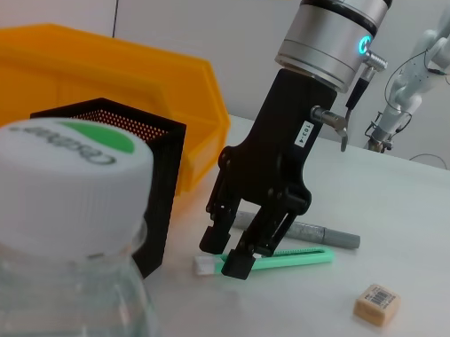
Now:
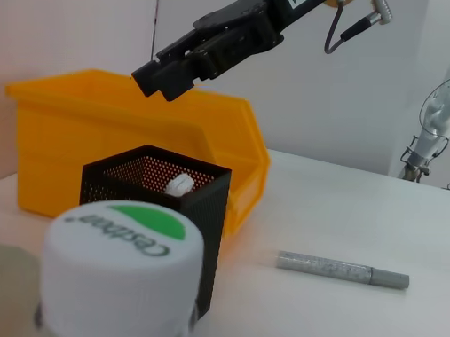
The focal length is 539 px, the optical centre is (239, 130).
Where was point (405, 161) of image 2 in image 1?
[369, 136]
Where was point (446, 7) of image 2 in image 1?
out of view
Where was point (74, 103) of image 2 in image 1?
[26, 54]
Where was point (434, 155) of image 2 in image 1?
[397, 130]
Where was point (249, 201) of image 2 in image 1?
[207, 162]
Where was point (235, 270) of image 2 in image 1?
[190, 228]
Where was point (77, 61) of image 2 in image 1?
[35, 16]
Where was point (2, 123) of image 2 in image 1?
out of view
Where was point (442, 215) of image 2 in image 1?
[397, 182]
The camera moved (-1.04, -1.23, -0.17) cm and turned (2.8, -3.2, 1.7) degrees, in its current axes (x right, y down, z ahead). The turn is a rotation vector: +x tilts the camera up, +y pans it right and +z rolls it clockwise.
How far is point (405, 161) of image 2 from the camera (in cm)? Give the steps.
Same point in image 1: (369, 136)
Lens distortion: small
With the camera's turn undone = (369, 136) rotated by (-2.8, 3.2, -1.7) degrees = (402, 158)
Disparity in x = 402 - 405 = -3 px, too small to triangulate
Estimated depth ≈ 193.4 cm
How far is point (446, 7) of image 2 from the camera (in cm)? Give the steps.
Same point in image 1: out of view, so can't triangulate
Estimated depth ≈ 205.6 cm
